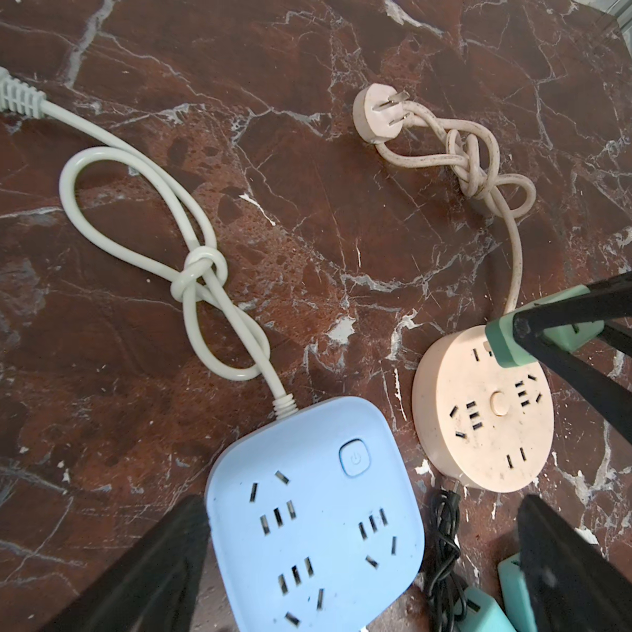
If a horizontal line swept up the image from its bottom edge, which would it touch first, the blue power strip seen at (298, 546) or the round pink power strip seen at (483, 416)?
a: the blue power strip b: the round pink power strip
a
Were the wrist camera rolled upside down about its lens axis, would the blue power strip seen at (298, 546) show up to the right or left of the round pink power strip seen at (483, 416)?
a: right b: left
a
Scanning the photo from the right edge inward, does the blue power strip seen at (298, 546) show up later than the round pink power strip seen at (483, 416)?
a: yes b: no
a
